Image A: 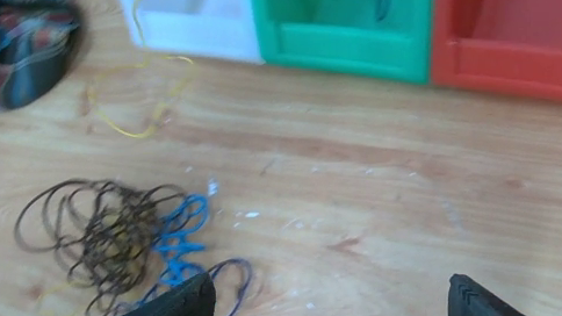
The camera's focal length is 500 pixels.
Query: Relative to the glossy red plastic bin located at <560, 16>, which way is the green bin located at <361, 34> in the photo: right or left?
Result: left
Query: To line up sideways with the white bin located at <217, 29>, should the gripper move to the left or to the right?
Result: left
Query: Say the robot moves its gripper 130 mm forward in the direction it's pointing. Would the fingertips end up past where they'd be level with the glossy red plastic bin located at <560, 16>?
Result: no
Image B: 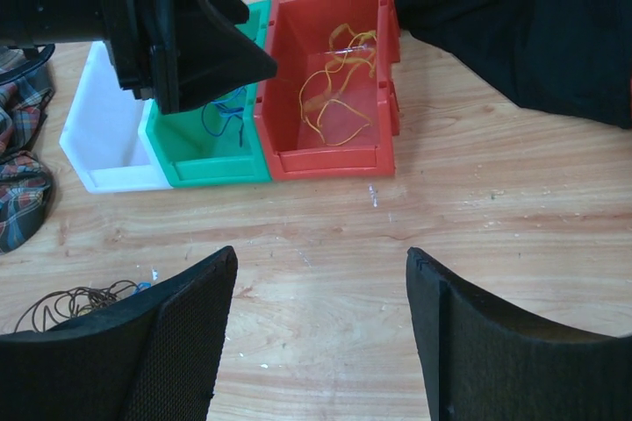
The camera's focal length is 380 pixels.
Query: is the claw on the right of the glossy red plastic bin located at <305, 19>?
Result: yes
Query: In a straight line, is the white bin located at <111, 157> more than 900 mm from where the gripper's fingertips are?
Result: no
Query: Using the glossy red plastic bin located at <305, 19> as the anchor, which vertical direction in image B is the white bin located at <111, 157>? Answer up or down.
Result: down
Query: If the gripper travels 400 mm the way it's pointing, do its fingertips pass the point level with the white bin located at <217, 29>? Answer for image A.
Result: yes
